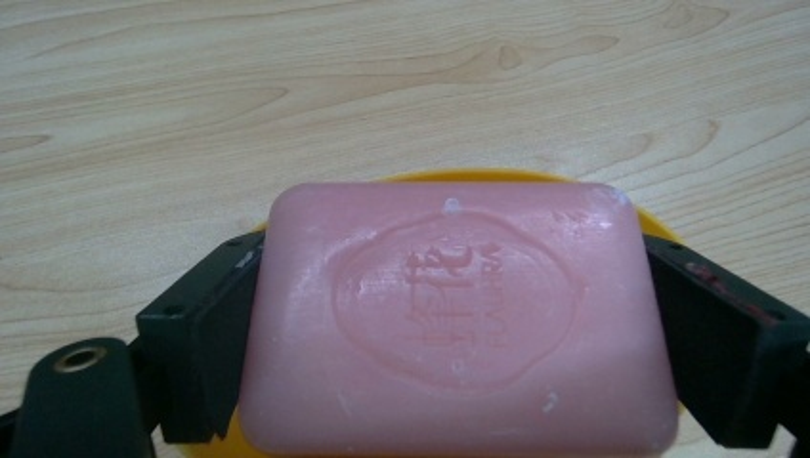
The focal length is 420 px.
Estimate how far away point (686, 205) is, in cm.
17.1
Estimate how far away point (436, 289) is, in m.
0.073
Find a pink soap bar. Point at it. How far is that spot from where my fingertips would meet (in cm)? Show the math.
Where the fingertips would meet: at (442, 252), depth ≈ 11.2 cm
Pink soap bar: at (457, 338), depth ≈ 7.0 cm
Ahead = object depth - fingertip depth = 7.0 - 11.2 = -4.2 cm
Right of the fingertips ≈ -0.1 cm
Down from the fingertips ≈ 1.2 cm
Straight-line distance = sqrt(ahead^2 + right^2 + down^2) = sqrt((-4.2)^2 + (-0.1)^2 + 1.2^2) = 4.4 cm
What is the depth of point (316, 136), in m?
0.176
